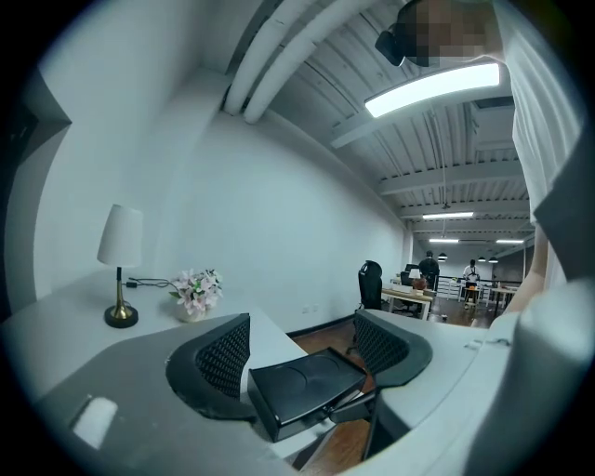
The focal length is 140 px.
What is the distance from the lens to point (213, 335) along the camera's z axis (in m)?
0.07

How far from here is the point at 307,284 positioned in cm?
156.6

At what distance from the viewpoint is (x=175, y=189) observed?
753 millimetres

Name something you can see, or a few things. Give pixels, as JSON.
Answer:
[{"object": "box", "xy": [303, 381]}]

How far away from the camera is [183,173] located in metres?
0.86

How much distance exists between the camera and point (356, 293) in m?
2.17

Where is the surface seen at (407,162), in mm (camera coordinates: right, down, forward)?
(1782, -1252, 1788)

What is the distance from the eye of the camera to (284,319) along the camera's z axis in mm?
1396

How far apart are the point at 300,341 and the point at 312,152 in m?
2.28

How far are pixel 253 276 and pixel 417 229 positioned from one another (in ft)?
15.54

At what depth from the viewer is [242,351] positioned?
88 millimetres

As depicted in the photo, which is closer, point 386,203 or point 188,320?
point 188,320

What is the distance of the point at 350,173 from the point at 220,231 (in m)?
1.98

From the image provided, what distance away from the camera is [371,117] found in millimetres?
1117

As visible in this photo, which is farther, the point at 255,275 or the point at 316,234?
the point at 316,234

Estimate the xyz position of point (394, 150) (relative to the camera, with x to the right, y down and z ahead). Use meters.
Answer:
(1.443, -1.333, 1.662)

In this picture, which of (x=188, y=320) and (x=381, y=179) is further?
(x=381, y=179)

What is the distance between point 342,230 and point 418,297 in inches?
49.60
